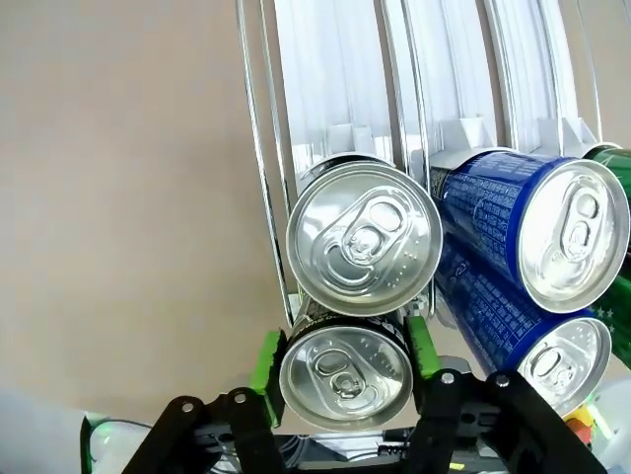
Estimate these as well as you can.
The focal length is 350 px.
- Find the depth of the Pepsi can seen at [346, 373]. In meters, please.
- It's 0.127 meters away.
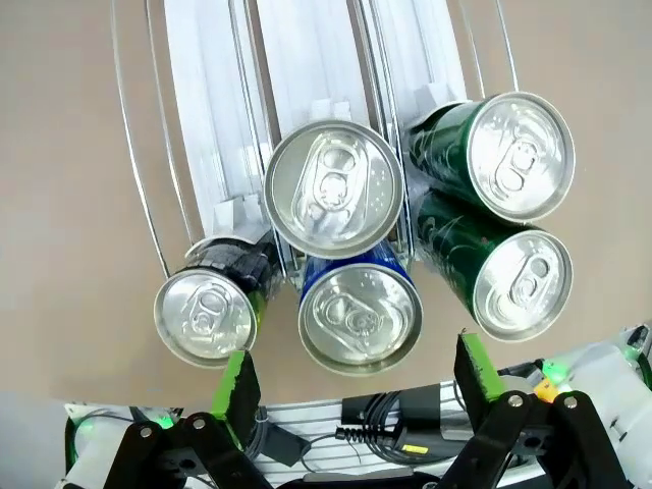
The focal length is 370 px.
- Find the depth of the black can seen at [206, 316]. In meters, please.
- It's 0.163 meters away.
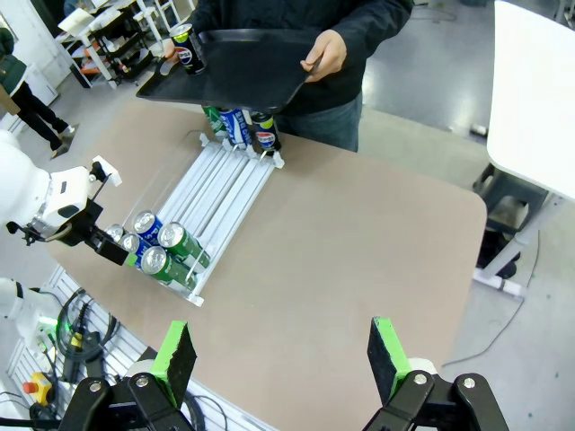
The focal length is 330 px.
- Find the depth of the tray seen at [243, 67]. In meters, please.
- It's 0.580 meters away.
